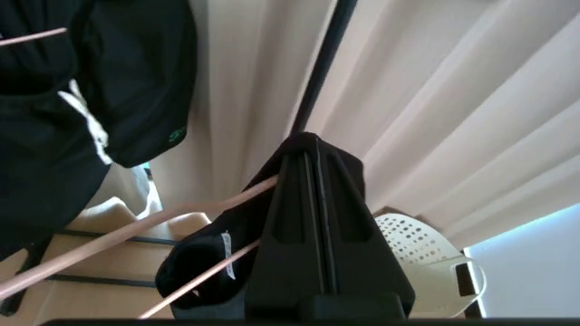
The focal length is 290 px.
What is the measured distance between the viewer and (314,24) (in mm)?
480

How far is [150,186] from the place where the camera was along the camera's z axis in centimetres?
108.6

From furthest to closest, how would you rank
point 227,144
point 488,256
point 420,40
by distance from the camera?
1. point 488,256
2. point 227,144
3. point 420,40

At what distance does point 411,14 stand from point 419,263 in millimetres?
1032

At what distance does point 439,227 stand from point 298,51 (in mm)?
981

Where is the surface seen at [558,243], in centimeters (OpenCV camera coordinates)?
(84.1, 24.9, 88.6)

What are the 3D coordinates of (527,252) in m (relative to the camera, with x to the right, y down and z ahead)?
(0.815, 0.302, 0.967)

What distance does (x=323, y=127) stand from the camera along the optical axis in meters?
0.77

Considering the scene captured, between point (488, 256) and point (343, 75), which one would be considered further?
point (488, 256)

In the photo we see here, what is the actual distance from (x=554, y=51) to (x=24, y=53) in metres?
0.80

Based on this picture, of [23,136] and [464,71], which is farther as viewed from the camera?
[464,71]

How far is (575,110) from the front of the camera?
0.60m

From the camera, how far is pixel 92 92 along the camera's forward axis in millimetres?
404

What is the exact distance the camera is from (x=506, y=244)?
1.04 metres

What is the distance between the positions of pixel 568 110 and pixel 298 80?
1.864 ft

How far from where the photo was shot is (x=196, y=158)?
2.756 ft

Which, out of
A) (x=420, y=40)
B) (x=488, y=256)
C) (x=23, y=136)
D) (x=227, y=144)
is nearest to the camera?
(x=23, y=136)

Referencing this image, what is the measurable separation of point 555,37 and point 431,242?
837 mm

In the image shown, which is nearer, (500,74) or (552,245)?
(500,74)

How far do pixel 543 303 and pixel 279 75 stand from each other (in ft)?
3.55

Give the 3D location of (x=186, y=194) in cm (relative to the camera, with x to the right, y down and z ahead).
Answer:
(-35.4, 11.0, 102.7)

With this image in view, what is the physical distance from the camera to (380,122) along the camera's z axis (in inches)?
27.34

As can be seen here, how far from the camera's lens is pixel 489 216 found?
3.413 feet
